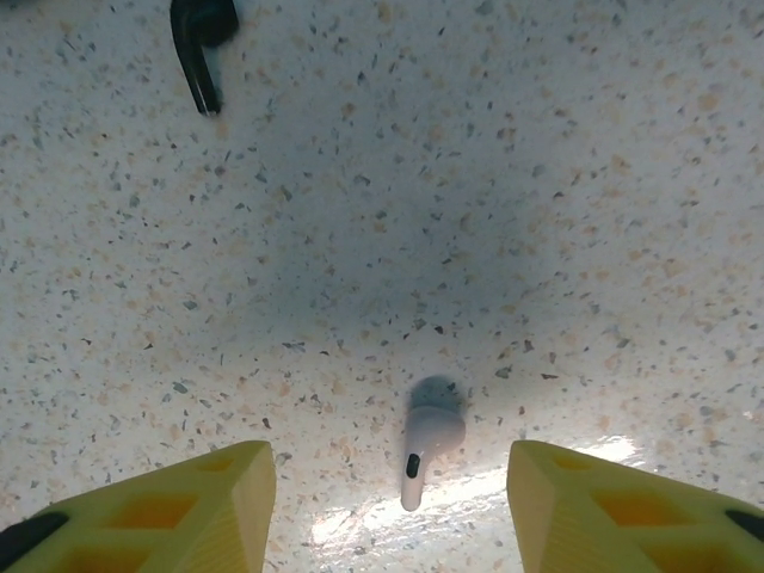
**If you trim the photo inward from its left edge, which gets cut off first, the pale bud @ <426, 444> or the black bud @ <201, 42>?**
The black bud.

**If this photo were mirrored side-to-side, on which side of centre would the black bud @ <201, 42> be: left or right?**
Right.

